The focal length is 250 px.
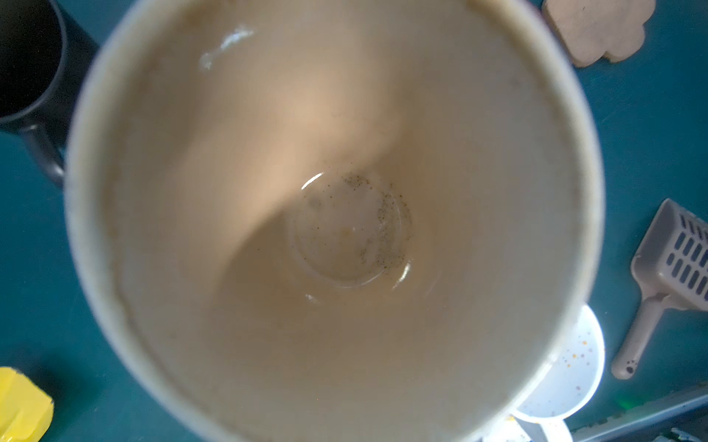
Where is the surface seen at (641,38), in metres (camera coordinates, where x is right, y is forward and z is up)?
(0.327, 0.280, 0.216)

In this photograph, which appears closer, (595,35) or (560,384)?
(560,384)

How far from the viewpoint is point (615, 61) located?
28.3 cm

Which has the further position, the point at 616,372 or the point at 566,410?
the point at 616,372

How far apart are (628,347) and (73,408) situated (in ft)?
1.929

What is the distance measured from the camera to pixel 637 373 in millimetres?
279

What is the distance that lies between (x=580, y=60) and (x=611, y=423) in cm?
38.0

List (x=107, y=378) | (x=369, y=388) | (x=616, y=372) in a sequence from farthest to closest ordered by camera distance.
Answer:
(x=616, y=372)
(x=107, y=378)
(x=369, y=388)

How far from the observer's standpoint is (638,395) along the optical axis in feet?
0.918

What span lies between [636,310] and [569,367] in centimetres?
17.7

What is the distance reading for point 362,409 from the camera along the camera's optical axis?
0.239ft

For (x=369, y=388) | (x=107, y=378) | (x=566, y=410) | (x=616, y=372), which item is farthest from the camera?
(x=616, y=372)

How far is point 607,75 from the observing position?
0.932 feet

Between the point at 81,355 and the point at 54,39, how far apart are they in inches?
10.10

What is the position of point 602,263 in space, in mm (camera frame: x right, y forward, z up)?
(286, 279, -21)

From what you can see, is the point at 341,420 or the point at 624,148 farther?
the point at 624,148

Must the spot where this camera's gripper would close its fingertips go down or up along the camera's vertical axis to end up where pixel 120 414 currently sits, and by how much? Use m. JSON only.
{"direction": "down", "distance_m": 0.109}

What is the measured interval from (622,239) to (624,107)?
14.2 cm

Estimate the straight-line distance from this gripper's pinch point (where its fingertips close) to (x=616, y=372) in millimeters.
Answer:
355

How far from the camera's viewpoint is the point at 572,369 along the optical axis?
7.50 inches

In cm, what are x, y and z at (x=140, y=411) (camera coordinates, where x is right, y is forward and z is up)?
(-21.1, 24.9, -15.8)

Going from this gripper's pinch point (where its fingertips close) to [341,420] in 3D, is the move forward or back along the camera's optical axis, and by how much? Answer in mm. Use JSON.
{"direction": "back", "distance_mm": 24}

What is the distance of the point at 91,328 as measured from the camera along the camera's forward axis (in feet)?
0.813

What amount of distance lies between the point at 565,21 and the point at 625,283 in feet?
0.923

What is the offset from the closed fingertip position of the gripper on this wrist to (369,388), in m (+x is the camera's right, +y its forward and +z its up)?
(0.006, -0.026, 0.014)

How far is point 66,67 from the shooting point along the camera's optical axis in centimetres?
14.9

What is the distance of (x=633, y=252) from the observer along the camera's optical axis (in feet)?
0.923
